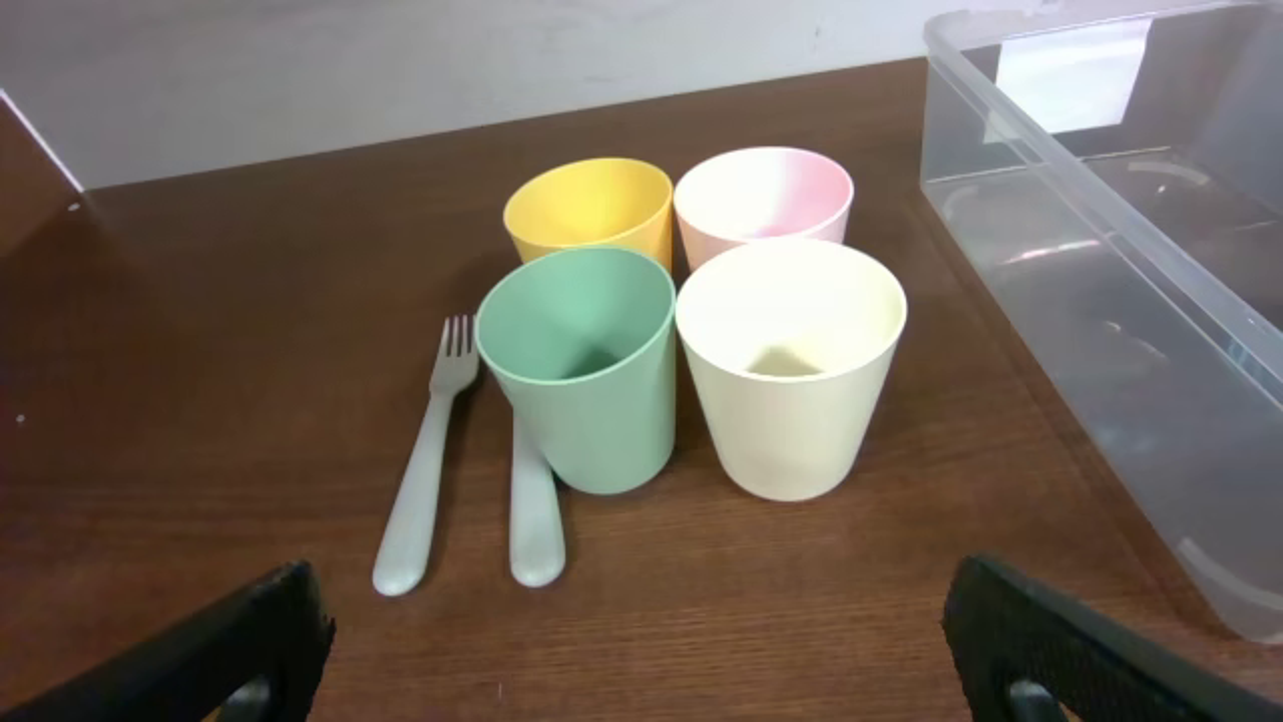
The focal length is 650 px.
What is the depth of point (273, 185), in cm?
57.2
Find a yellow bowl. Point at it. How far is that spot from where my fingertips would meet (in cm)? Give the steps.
Where the fingertips would meet: at (637, 593), depth ≈ 9.5 cm
Yellow bowl: at (598, 201), depth ≈ 33.1 cm
Forward = object depth - fingertip depth = 33.1 - 9.5 = 23.6 cm
Right of the fingertips ≈ -2.2 cm
Down from the fingertips ≈ -11.6 cm
Distance = sqrt(forward^2 + right^2 + down^2) = sqrt(23.6^2 + (-2.2)^2 + (-11.6)^2) = 26.4 cm
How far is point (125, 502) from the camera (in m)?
0.32
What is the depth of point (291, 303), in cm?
43.0
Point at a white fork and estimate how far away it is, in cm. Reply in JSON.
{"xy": [407, 534], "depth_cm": 27.2}
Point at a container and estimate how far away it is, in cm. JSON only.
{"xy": [1103, 137], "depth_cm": 39.5}
